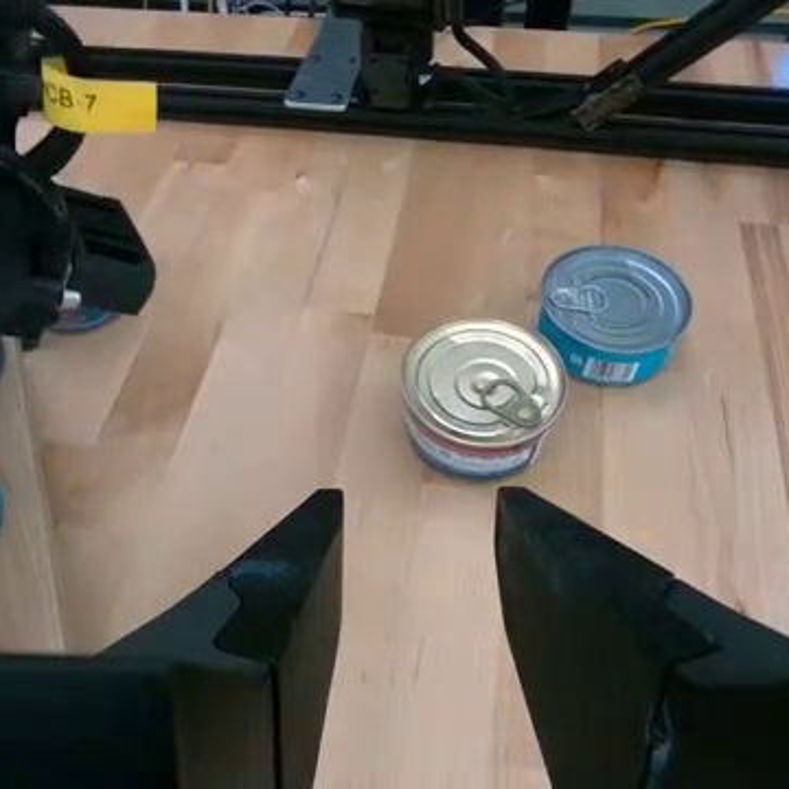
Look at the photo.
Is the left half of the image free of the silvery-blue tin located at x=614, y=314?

Yes.

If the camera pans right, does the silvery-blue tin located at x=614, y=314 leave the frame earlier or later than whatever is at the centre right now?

Later.

